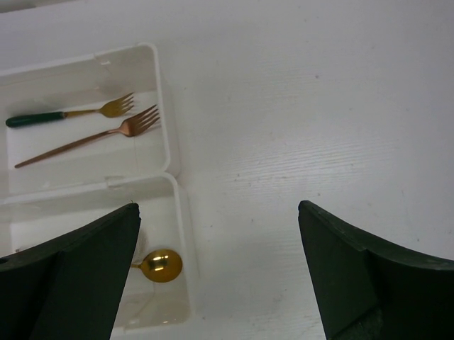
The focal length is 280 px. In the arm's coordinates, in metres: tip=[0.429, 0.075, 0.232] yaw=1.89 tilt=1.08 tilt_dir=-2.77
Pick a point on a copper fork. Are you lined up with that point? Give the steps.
Copper fork: pixel (135, 125)
Where the gripper would land if it went straight down: (240, 220)
Gap right in the image ≈ -0.135 m
Gap up in the image ≈ 0.123 m
Image right, in the arm's axes = (cos(yaw), sin(yaw)) = (cos(1.89), sin(1.89)) = (-0.314, 0.949)
Image up, in the arm's axes = (-sin(yaw), cos(yaw)) = (-0.949, -0.314)
Move = gap right × image right + gap up × image up = -0.135 × (-0.314, 0.949) + 0.123 × (-0.949, -0.314) = (-0.074, -0.167) m
New position = tip + move = (0.429, 0.075) + (-0.074, -0.167) = (0.355, -0.092) m
Distance to move = √((-0.074)² + (-0.167)²) = 0.183 m
Lined up (within 0.02 m)? 0.183 ≥ 0.02, so no
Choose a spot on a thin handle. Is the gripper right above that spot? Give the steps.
Thin handle: pixel (29, 120)
Where the gripper would land if it went straight down: (240, 220)
Gap right in the image ≈ -0.285 m
Gap up in the image ≈ 0.136 m
Image right, in the arm's axes = (cos(yaw), sin(yaw)) = (cos(1.89), sin(1.89)) = (-0.314, 0.949)
Image up, in the arm's axes = (-sin(yaw), cos(yaw)) = (-0.949, -0.314)
Move = gap right × image right + gap up × image up = -0.285 × (-0.314, 0.949) + 0.136 × (-0.949, -0.314) = (-0.040, -0.313) m
New position = tip + move = (0.429, 0.075) + (-0.040, -0.313) = (0.389, -0.238) m
Distance to move = √((-0.040)² + (-0.313)²) = 0.316 m
Lined up (within 0.02 m)? 0.316 ≥ 0.02, so no
